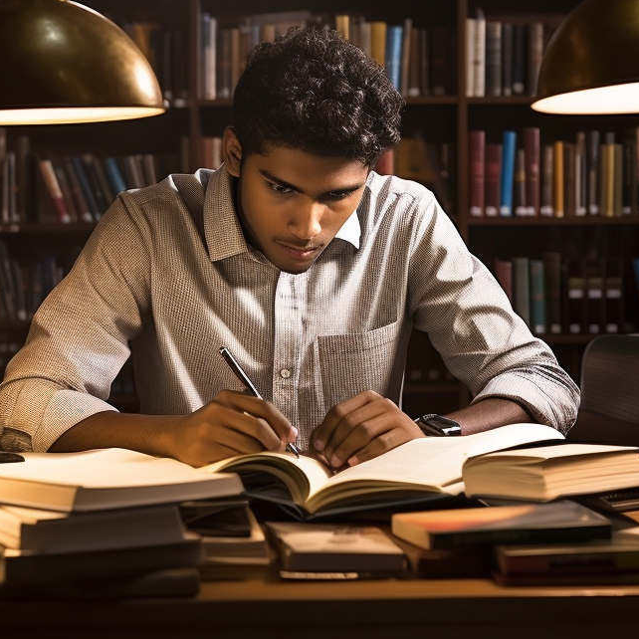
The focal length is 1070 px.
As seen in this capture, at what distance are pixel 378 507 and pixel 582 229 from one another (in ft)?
8.90

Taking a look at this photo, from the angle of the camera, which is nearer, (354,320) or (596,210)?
(354,320)

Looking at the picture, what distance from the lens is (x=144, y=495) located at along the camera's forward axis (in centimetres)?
88

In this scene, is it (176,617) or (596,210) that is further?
(596,210)

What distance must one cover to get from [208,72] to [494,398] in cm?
202

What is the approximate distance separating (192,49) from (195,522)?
2.53 m

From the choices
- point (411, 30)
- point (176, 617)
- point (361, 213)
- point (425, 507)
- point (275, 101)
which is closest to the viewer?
point (176, 617)

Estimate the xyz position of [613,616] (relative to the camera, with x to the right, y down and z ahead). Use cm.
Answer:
(22, 23, 84)

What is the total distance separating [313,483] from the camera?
109 cm

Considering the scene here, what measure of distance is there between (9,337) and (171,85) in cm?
96

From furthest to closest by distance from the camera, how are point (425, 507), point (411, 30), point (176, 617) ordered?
point (411, 30) > point (425, 507) > point (176, 617)

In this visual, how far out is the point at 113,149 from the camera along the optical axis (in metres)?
3.57

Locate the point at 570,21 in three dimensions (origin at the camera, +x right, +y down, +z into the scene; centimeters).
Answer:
(32, -38, 137)

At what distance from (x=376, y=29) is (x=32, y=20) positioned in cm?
224

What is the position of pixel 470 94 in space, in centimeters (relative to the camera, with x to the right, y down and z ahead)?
(47, -70, 330)

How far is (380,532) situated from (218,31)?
2619mm

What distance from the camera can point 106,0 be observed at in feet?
11.4

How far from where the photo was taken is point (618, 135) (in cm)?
351

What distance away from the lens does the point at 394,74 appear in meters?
3.30

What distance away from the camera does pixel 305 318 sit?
1.79m

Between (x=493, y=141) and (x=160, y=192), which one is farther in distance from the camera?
(x=493, y=141)

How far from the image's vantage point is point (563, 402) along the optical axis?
163 centimetres

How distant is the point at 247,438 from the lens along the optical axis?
3.92 ft
